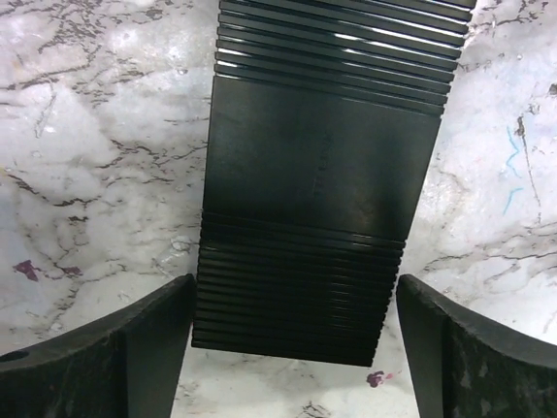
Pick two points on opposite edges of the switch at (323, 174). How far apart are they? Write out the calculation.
Physical size ≈ 6.5 cm
Endpoints: (205, 165), (422, 183)
Size in pixels = √((422 - 205)² + (183 - 165)²) = 218 px
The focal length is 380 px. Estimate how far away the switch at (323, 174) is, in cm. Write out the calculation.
Distance = focal length · physical size / size in pixels = 380 · 6.5 / 218 = 11.3 cm
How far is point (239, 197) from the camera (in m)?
0.114
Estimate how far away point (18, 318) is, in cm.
15.5
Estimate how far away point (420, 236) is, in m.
0.151
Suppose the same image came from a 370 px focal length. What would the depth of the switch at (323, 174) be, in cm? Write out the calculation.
Distance = focal length · physical size / size in pixels = 370 · 6.5 / 218 = 11.0 cm
